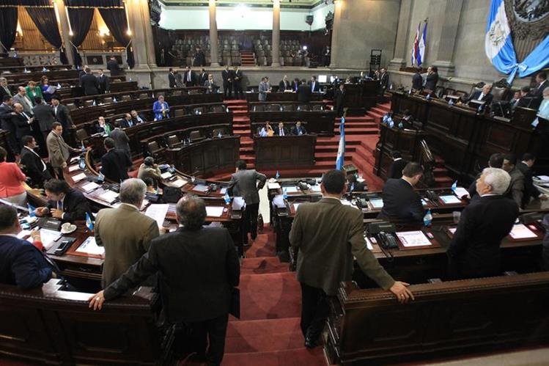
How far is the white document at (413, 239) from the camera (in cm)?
326.6
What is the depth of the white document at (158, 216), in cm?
280.9
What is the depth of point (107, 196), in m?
4.609
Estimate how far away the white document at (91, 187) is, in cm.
487.9
